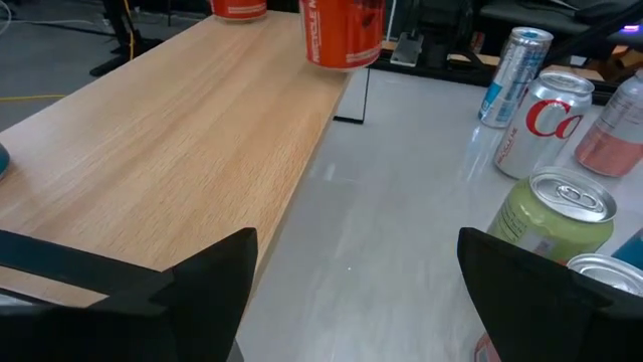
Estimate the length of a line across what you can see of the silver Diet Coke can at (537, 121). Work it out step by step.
True size ≈ 6.3 cm
Edge pixels: (518, 109), (566, 139)
Size in the image = √((566 − 518)² + (139 − 109)²) = 57 px
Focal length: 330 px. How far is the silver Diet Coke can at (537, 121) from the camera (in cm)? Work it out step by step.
Depth = focal length × true size / size in the image = 330 × 6.3 / 57 = 36.5 cm
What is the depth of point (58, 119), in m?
0.216
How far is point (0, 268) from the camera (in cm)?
13.1
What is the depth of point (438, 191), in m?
0.395
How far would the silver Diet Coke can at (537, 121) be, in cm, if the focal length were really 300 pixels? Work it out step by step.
Depth = focal length × true size / size in the image = 300 × 6.3 / 57 = 33.2 cm
